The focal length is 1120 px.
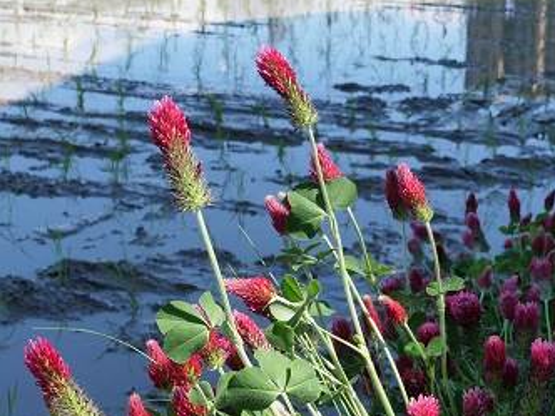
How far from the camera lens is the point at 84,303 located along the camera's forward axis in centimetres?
395

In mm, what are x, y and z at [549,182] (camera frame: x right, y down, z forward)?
(1330, -125, 5376)

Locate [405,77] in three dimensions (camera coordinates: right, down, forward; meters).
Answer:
(0.93, -0.95, 8.11)

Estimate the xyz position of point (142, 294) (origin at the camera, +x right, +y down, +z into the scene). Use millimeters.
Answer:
(-469, 308, 4019)

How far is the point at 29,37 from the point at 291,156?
473cm

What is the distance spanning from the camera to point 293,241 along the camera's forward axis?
2108 millimetres

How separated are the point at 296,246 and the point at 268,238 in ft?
8.97

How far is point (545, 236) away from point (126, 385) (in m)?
1.34

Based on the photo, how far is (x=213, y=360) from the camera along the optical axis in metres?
1.90

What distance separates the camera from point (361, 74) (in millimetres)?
8235

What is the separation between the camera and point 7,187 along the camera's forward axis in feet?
17.5

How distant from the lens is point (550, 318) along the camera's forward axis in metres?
2.91

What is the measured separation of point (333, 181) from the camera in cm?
188

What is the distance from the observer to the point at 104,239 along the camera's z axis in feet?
15.1

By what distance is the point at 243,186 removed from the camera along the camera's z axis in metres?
5.36

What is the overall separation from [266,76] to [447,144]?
446 cm

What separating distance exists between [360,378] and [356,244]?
1803 millimetres

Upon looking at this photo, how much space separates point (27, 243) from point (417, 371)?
8.54 ft

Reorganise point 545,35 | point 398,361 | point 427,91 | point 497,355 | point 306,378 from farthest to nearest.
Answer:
point 545,35
point 427,91
point 398,361
point 497,355
point 306,378

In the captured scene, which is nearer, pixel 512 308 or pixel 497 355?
pixel 497 355

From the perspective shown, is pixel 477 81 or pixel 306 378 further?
pixel 477 81

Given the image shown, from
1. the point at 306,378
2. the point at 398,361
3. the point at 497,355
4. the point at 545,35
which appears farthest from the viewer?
the point at 545,35

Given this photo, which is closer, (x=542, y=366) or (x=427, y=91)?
(x=542, y=366)
